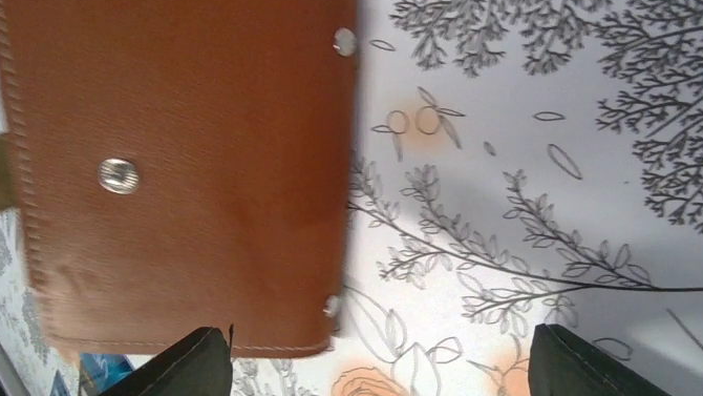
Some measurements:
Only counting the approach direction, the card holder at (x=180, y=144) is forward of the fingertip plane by 0.032 m.
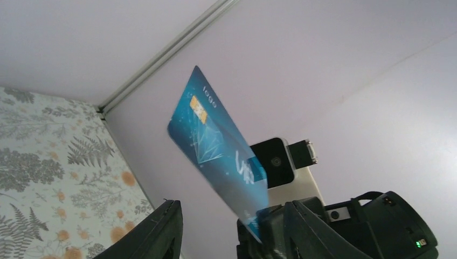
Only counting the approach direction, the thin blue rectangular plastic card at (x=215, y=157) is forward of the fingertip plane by 0.010 m.
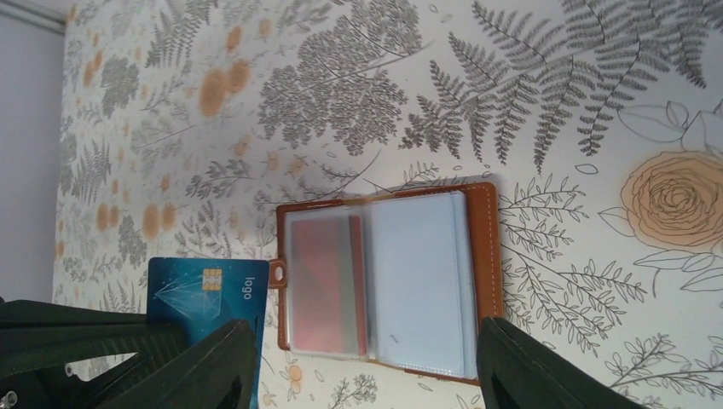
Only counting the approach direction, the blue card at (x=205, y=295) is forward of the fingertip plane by 0.064 m.
